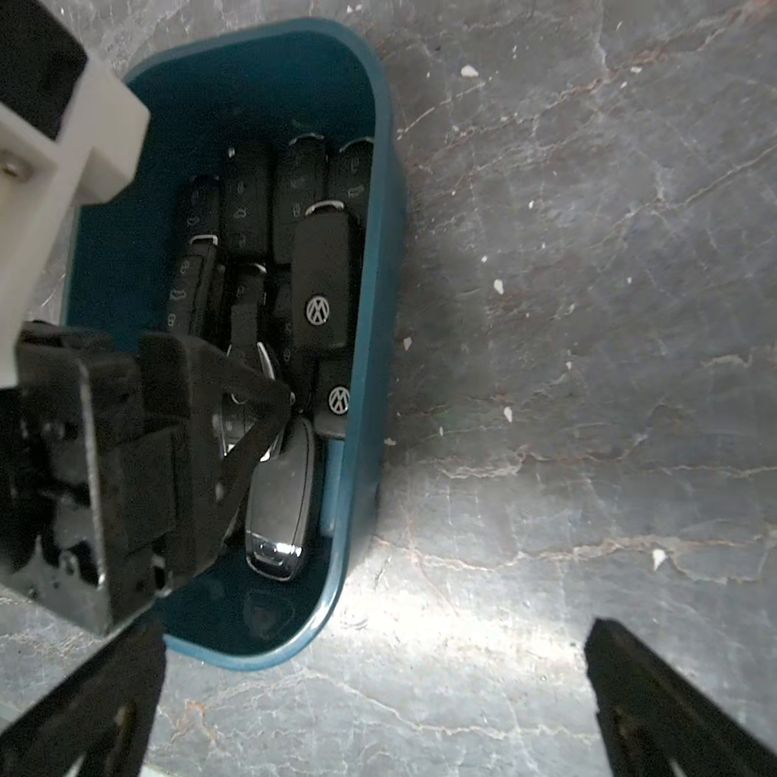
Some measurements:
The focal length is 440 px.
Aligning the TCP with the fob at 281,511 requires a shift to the left.
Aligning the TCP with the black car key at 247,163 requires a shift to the left.
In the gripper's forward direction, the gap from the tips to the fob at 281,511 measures 11 cm.
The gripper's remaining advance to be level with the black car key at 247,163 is 20 cm.
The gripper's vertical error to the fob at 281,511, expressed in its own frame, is 6 cm down.
